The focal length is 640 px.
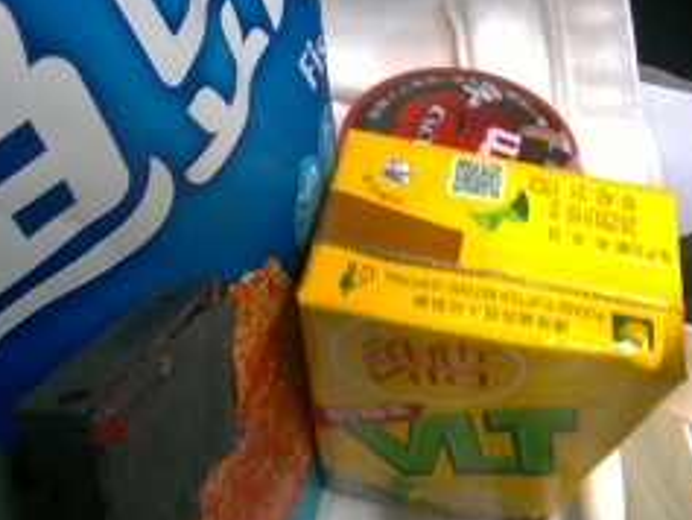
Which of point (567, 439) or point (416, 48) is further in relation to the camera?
point (416, 48)

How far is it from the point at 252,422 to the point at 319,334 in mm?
18

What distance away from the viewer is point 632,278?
0.10m

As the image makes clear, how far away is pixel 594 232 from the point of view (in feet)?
0.35

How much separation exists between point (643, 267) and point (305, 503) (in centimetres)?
10.8

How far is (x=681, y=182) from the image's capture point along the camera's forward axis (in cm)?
25.9

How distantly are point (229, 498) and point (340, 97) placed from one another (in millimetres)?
149

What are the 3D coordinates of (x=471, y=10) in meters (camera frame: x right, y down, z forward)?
(0.047, -0.092, 0.234)

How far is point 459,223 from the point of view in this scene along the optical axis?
0.11 meters

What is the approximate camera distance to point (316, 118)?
11.6 cm

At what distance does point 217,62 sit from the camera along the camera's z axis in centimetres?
8.8

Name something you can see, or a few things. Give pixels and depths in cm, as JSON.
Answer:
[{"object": "yellow drink carton", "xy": [489, 343], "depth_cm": 10.0}]

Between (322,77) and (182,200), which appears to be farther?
(322,77)

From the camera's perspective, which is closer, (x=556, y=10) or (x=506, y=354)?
(x=506, y=354)

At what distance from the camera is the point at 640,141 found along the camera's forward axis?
0.22m

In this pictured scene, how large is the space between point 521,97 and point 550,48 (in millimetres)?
65

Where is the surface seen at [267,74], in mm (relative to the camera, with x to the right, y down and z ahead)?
(-11, -28, 99)

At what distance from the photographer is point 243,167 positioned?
9.6 cm
